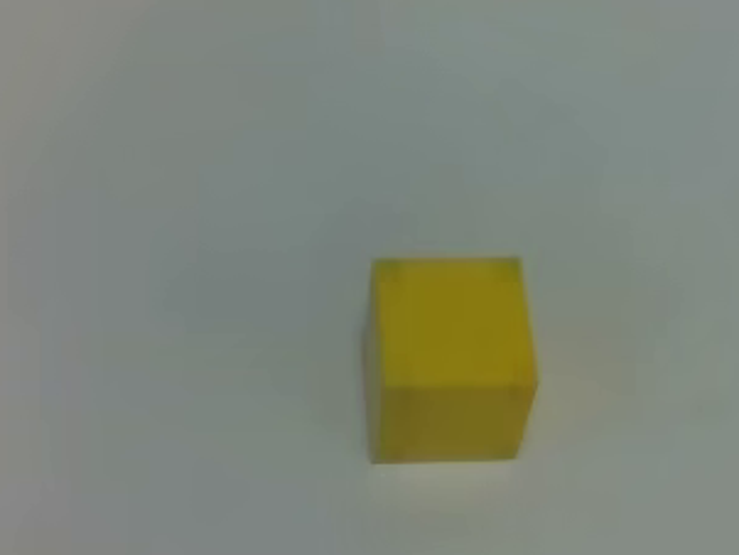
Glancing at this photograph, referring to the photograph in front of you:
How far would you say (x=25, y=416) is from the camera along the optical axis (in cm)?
39.9

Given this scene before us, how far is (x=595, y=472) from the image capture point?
1.303 ft

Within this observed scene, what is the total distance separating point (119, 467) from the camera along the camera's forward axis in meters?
0.391

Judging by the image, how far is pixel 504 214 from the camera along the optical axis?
0.447m

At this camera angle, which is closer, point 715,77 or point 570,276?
point 570,276

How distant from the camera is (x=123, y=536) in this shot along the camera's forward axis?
1.248ft

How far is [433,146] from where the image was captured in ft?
1.513

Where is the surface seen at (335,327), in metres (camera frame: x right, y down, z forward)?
(-0.010, 0.014, 0.420)

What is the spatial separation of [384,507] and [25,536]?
9.0 cm

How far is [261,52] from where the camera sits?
0.480 m

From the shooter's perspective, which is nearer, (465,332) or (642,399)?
(465,332)

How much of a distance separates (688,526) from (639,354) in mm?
54

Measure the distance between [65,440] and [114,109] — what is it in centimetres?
11.6

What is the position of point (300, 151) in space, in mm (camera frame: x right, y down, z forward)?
(-21, -39, 457)

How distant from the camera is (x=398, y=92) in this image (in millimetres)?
473

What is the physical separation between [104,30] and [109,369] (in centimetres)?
12.7

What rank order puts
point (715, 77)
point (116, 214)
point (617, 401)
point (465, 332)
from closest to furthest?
point (465, 332) → point (617, 401) → point (116, 214) → point (715, 77)

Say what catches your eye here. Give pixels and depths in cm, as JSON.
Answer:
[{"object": "single yellow cube", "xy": [448, 359], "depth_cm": 36.5}]
